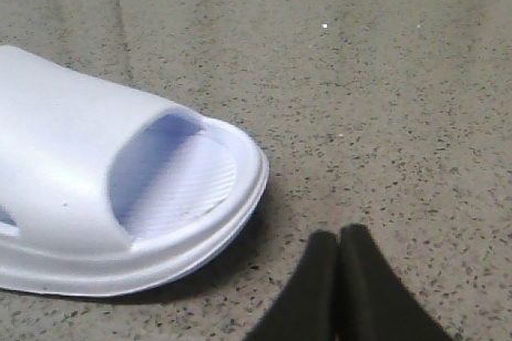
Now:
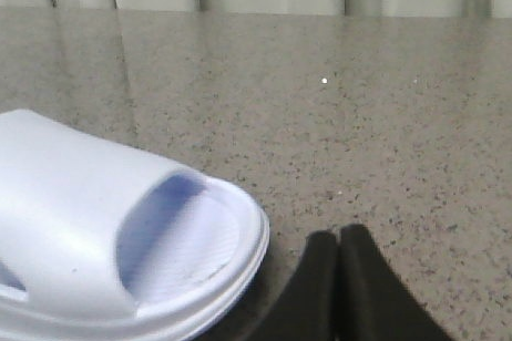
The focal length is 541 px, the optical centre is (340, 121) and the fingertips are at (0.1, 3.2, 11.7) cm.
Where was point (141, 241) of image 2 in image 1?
[137, 180]
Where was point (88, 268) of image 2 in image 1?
[80, 204]
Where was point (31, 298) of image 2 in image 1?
[22, 233]
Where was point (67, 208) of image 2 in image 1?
[57, 145]
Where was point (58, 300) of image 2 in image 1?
[50, 235]
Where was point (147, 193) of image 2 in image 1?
[140, 131]
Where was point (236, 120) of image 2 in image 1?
[234, 64]
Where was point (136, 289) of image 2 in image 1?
[132, 225]
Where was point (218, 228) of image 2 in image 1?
[216, 167]
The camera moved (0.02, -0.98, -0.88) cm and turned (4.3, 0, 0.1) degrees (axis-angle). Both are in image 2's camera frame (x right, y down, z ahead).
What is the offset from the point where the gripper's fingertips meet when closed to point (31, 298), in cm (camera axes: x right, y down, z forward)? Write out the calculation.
Same point in image 1: (22, 233)
Lens distortion: small
With the camera's turn undone = (22, 233) rotated by (-4.3, 0, -0.1) degrees = (16, 277)
Shift in y = 277 - 298 = -21 px
Pixels from centre = 277 - 121 = 156 px
Depth = (focal length * move down - pixels from centre * move ahead) / shift = (541 * (-0.98) - 156 * (-0.88)) / (-21) = (-530.18 - (-137.28)) / (-21) = -392.9 / (-21) = 18.7 cm
Right of the camera ~ -10.5 cm
Down from the camera ~ 6.0 cm
From the fingertips = (right, down, depth) - fingertips = (-10.5, 6.0, 18.7) - (0.1, 3.2, 11.7) = (-10.6, 2.8, 7.0) cm
Between the fingers? no
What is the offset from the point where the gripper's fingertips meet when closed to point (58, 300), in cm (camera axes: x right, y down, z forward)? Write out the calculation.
Same point in image 1: (50, 235)
Lens distortion: small
With the camera's turn undone = (50, 235) rotated by (-4.3, 0, -0.1) degrees = (45, 279)
Shift in y = 279 - 300 = -21 px
Pixels from centre = 279 - 121 = 158 px
Depth = (focal length * move down - pixels from centre * move ahead) / shift = (541 * (-0.98) - 158 * (-0.88)) / (-21) = (-530.18 - (-139.04)) / (-21) = -391.14 / (-21) = 18.6 cm
Right of the camera = (x - centre x) * depth / focal length = (58 - 340) * 18.6 / 541 = -9.7 cm
Down from the camera = (y - centre y) * depth / focal length = (300 - 121) * 18.6 / 541 = 6.2 cm
From the fingertips = (right, down, depth) - fingertips = (-9.7, 6.2, 18.6) - (0.1, 3.2, 11.7) = (-9.8, 3.0, 6.9) cm
Between the fingers? no
